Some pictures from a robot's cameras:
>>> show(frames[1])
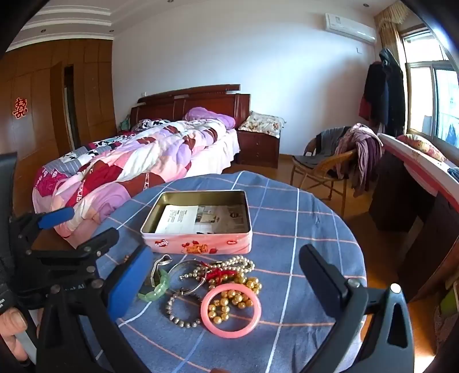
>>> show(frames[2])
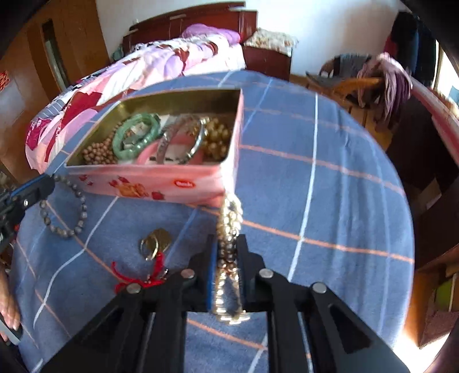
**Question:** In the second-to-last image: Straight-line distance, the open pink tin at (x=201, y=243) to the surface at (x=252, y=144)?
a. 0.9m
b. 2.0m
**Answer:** b

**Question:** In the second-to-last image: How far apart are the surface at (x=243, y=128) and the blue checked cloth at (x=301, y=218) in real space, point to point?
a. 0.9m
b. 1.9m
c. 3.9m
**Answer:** b

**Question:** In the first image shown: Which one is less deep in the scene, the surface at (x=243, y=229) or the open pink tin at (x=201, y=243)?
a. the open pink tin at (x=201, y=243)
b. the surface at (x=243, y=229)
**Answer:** a

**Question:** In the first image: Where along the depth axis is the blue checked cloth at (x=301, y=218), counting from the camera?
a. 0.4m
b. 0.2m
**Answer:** a

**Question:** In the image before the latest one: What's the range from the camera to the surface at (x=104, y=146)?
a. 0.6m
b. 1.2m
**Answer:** b

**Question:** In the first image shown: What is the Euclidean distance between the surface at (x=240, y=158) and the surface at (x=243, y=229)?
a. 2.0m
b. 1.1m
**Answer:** a

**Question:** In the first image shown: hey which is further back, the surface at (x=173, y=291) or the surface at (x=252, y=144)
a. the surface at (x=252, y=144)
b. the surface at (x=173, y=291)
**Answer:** a

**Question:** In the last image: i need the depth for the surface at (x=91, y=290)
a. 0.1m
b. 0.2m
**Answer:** a

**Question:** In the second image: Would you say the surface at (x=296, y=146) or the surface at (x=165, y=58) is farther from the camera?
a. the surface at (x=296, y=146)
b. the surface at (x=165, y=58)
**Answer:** b

